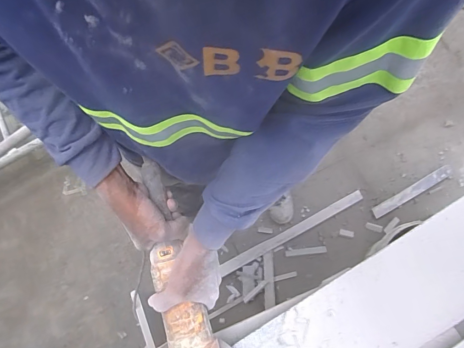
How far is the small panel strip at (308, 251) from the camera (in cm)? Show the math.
Endpoints: (284, 253), (327, 250)
Physical size ≈ 17.0 cm
Size in the image = √((327 − 284)² + (253 − 250)²) = 43 px
Focal length ≈ 340 px
Distance = focal length × physical size / size in the image = 340 × 17.0 / 43 = 134.4 cm
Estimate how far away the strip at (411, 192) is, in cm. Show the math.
Endpoints: (373, 215), (450, 169)
Physical size ≈ 36.0 cm
Size in the image = √((450 − 373)² + (215 − 169)²) = 90 px
Distance = focal length × physical size / size in the image = 340 × 36.0 / 90 = 136.0 cm
